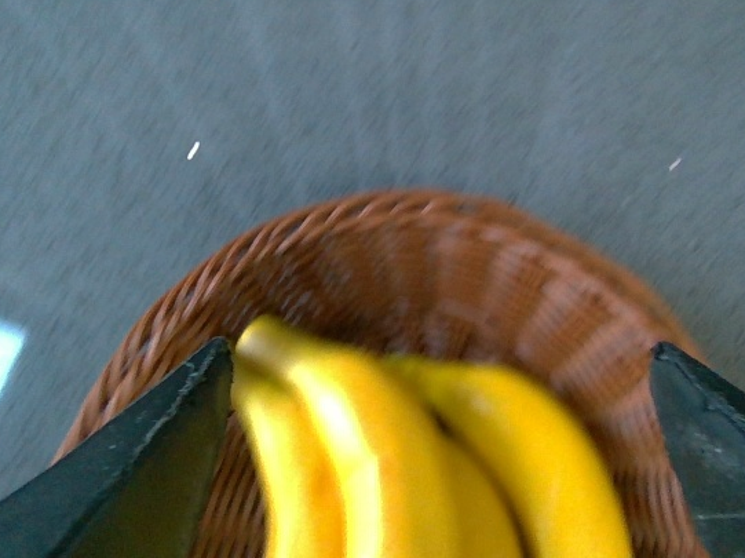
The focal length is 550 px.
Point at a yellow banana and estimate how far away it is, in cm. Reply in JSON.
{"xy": [303, 502], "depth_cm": 16.6}
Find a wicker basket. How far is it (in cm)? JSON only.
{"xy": [441, 274], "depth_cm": 23.5}
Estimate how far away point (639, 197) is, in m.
0.309
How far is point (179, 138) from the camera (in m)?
0.331
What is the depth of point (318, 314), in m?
0.247
